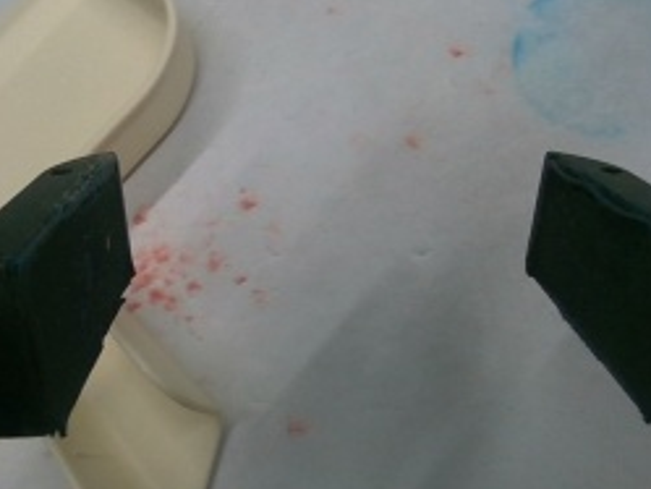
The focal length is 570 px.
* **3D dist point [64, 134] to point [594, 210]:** 0.15 meters
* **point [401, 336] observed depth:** 0.13 meters
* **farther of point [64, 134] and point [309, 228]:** Point [64, 134]
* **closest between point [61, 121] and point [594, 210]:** Point [594, 210]
